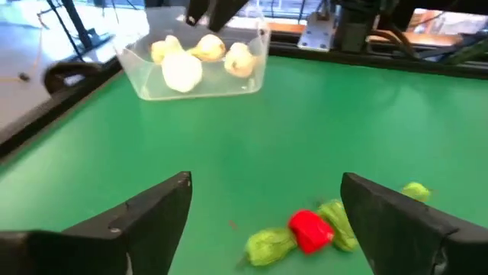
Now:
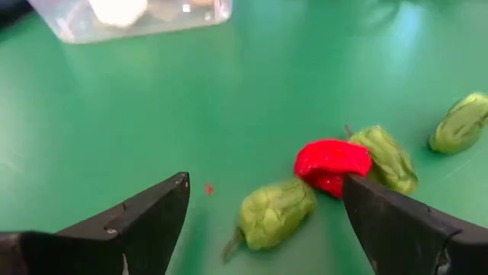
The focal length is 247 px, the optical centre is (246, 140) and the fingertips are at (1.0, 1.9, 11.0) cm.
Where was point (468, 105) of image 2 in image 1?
[409, 189]
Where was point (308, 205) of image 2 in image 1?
[291, 247]
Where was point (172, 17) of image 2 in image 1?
[219, 85]
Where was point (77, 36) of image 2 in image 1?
[151, 94]
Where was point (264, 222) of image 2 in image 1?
[261, 250]
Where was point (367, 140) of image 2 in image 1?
[332, 209]
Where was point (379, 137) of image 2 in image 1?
[338, 209]
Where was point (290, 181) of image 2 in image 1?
[281, 228]
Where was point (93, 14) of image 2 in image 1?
[164, 80]
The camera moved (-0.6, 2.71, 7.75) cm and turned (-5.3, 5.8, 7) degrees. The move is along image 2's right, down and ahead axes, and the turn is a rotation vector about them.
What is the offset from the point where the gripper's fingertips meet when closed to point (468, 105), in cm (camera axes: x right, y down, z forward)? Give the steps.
In image 1: (409, 189)
Lens distortion: small
Corrected for the turn = (409, 189) rotated by (5.3, -5.8, -7) degrees = (377, 146)
Shift in x = 377 − 468 = -91 px
Pixels from centre = 377 − 246 = 131 px
Depth = (focal length × move right − pixels from centre × move ahead) ÷ shift = (247 × (-0.6) − 131 × 7.75) ÷ (-91) = (-148.2 − 1015.25) ÷ (-91) = -1163.45 ÷ (-91) = 12.8 cm
Right of the camera ≈ 11.7 cm
Down from the camera ≈ -1.9 cm
From the fingertips = (right, down, depth) − fingertips = (11.7, -1.9, 12.8) − (1.0, 1.9, 11.0) = (10.7, -3.8, 1.8) cm
Between the fingers? no
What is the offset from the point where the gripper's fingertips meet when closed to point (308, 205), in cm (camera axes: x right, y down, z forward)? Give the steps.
In image 1: (291, 247)
Lens distortion: small
Corrected for the turn = (291, 247) rotated by (5.3, -5.8, -7) degrees = (275, 215)
Shift in x = 275 − 308 = -33 px
Pixels from centre = 275 − 246 = 29 px
Depth = (focal length × move right − pixels from centre × move ahead) ÷ shift = (247 × (-0.6) − 29 × 7.75) ÷ (-33) = (-148.2 − 224.75) ÷ (-33) = -372.95 ÷ (-33) = 11.3 cm
Right of the camera = (x − centre x) × depth ÷ focal length = (308 − 246) × 11.3 ÷ 247 = 2.8 cm
Down from the camera = (y − centre y) × depth ÷ focal length = (205 − 140) × 11.3 ÷ 247 = 3.0 cm
From the fingertips = (right, down, depth) − fingertips = (2.8, 3.0, 11.3) − (1.0, 1.9, 11.0) = (1.8, 1.1, 0.3) cm
Between the fingers? maybe
